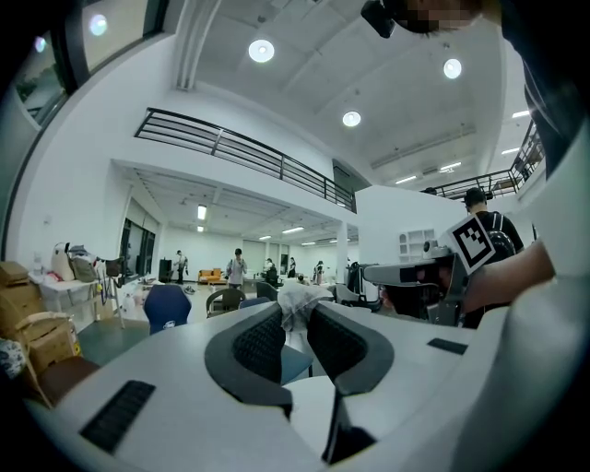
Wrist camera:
- is the surface at (x=316, y=247) further away than 20 feet from cam
a: Yes b: No
- a
- What is the depth value of the surface at (x=231, y=217)?
a: 40 feet b: 8 feet c: 18 feet
- c
- Quick one: depth of the surface at (x=304, y=340)?
a: 15 feet b: 7 feet c: 3 feet
- b
